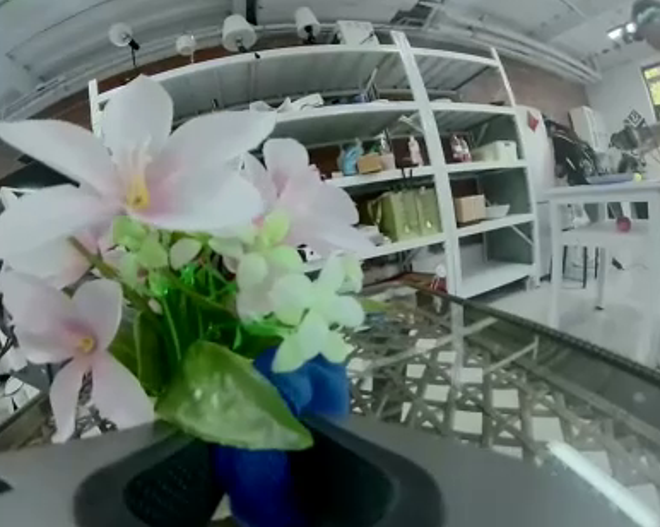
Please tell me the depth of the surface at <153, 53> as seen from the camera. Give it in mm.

1451mm

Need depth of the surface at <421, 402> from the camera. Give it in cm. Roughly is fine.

20cm

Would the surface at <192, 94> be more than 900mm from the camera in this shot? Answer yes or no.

yes

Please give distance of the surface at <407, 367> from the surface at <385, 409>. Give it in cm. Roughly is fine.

7cm

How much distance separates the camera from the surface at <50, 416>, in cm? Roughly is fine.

16cm

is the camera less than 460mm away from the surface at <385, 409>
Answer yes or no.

yes

